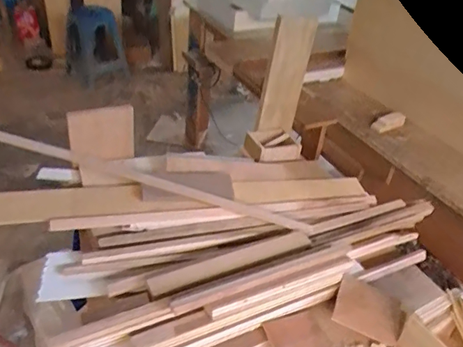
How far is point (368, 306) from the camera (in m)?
0.719
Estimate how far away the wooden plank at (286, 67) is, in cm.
100.2
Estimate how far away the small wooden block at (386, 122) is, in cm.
122.8
